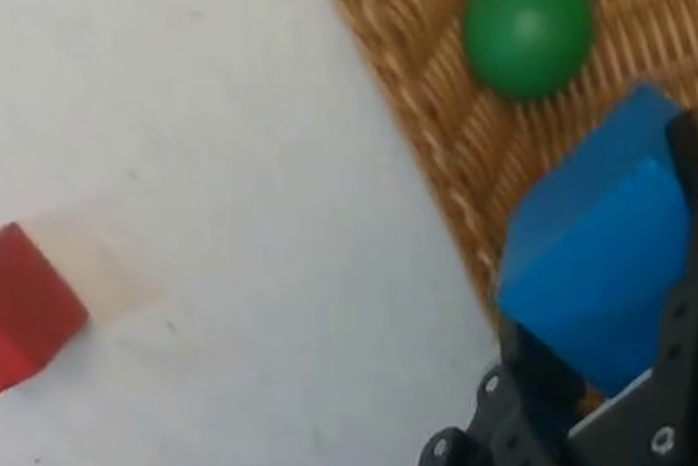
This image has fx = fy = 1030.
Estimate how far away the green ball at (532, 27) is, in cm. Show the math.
Actual size ~ 4.0 cm
Opposite edges: (465, 27), (593, 27)
Size in the image = 593 - 465 = 128 px
Distance from the camera = focal length * actual size / size in the image = 1030 * 4.0 / 128 = 32.2 cm
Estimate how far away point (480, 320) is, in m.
0.444
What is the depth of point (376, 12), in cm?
30.9
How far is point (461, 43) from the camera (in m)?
0.337
